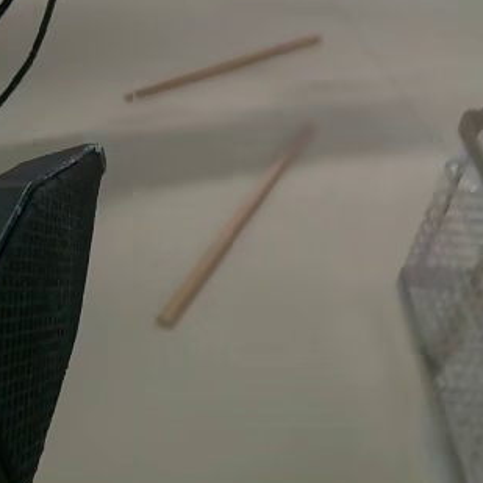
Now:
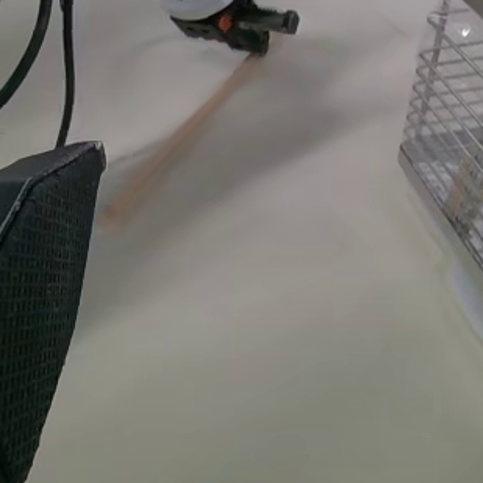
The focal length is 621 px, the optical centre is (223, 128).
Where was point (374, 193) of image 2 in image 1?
[365, 306]
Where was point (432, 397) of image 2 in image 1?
out of view
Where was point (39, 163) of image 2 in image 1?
on the gripper
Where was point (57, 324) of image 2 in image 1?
on the gripper
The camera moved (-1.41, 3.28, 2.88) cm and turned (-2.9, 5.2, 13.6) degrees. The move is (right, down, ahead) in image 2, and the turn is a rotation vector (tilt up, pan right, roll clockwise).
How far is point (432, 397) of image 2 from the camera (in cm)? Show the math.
Match in image 1: out of view, so can't triangulate
Estimated depth ≈ 26.3 cm
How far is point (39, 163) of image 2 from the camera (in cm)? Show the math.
Match in image 1: it moves with the camera, so can't triangulate
Estimated depth ≈ 8.6 cm
